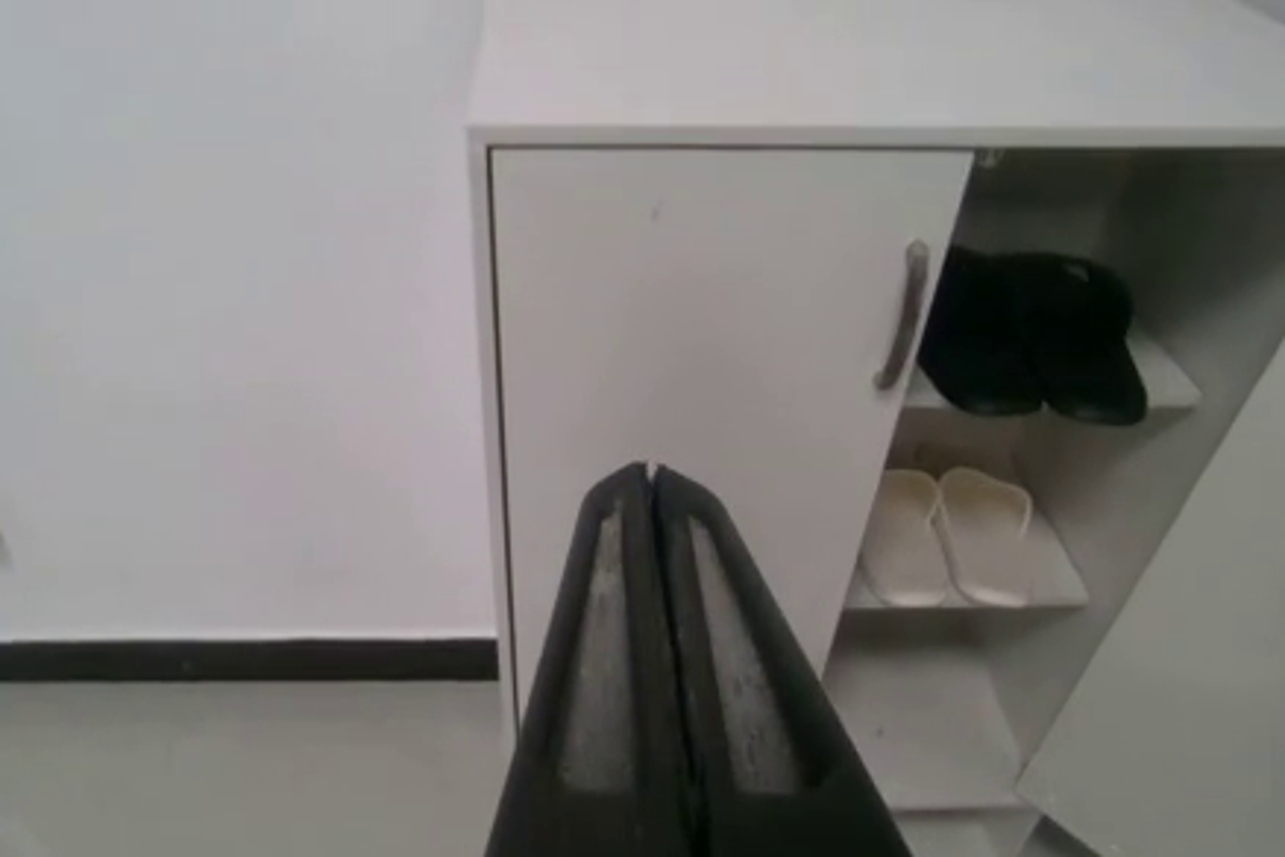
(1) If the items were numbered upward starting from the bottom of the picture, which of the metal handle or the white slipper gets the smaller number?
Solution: the white slipper
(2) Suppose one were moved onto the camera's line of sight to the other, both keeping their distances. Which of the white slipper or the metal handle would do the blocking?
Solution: the metal handle
